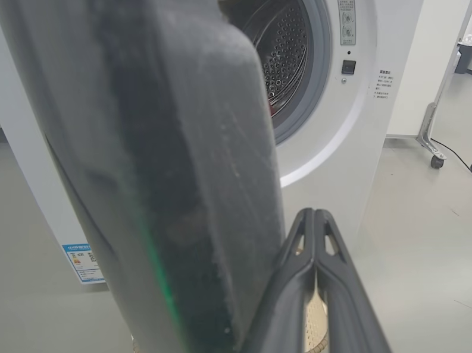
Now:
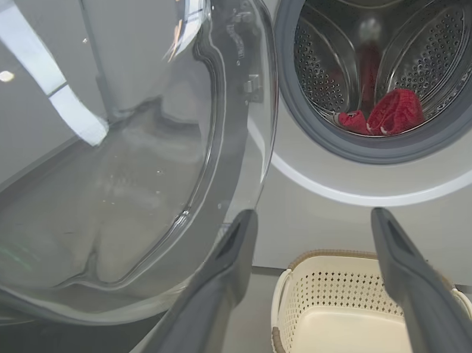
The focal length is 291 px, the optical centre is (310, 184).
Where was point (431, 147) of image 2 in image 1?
[277, 138]
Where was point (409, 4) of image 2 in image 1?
out of view
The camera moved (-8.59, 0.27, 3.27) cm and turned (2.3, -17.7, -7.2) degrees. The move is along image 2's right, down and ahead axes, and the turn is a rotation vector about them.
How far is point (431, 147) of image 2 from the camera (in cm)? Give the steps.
Same point in image 1: (277, 138)
Lens distortion: small
Without the rotation = (277, 138) rotated by (-2.3, 17.7, 7.2) degrees = (373, 151)
Disparity in x = 373 - 431 = -58 px
Pixels from centre = 373 - 310 = 63 px
Depth = (focal length * move right - pixels from centre * move ahead) / disparity = (291 * (-8.59) - 63 * 3.27) / (-58) = (-2499.69 - 206.01) / (-58) = -2705.7 / (-58) = 46.6 cm
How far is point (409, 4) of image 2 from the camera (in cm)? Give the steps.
Same point in image 1: out of view, so can't triangulate
Estimated depth ≈ 60.7 cm
